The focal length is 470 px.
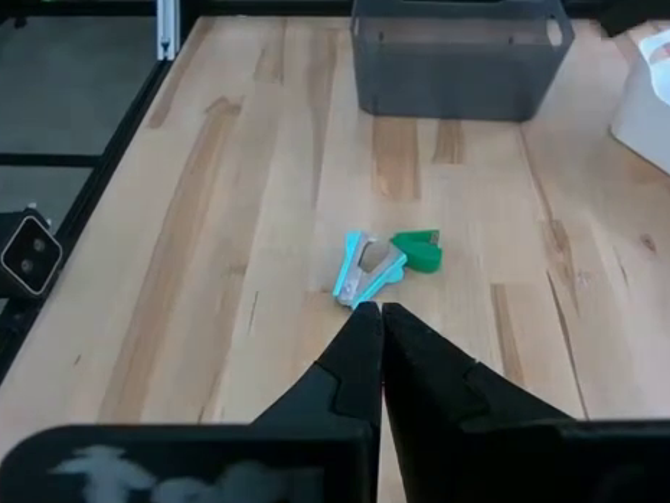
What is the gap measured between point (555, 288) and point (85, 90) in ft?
7.092

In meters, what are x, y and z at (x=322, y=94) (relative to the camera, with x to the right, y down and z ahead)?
(-0.013, -0.163, 0.488)

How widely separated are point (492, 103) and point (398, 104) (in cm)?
8.7

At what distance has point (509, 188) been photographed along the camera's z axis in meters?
0.394

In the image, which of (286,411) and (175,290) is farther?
(175,290)

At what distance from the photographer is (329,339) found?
311 millimetres

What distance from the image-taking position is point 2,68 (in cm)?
212.3

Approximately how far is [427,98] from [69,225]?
12.90 inches

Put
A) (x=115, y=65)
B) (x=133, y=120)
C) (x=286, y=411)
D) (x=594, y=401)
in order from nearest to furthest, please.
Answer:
1. (x=286, y=411)
2. (x=594, y=401)
3. (x=133, y=120)
4. (x=115, y=65)

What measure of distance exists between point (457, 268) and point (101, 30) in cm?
256.6

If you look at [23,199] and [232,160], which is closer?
[232,160]

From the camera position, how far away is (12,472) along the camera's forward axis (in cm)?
3.5

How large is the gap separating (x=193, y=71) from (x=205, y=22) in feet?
0.380

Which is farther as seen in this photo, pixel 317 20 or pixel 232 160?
pixel 317 20

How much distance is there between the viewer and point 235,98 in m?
0.488

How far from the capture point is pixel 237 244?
36.5cm

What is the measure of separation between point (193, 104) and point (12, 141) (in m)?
1.704

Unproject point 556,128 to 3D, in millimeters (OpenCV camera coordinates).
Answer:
(212, -117, 442)

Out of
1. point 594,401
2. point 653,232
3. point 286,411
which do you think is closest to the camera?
point 286,411

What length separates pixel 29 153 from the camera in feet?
5.692

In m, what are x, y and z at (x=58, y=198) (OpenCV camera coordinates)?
(-0.923, -0.178, 1.581)

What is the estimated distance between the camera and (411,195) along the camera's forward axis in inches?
15.47

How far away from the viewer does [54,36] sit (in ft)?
7.529
